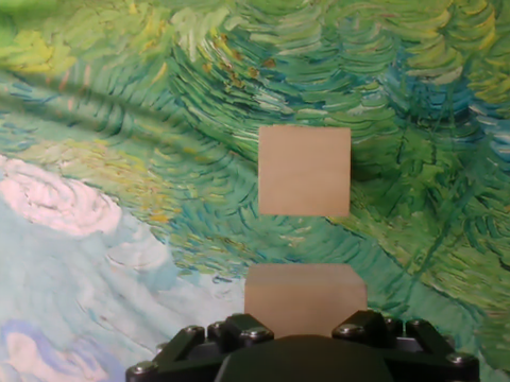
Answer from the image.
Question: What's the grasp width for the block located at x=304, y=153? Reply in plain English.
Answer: I'd put it at 0.060 meters.

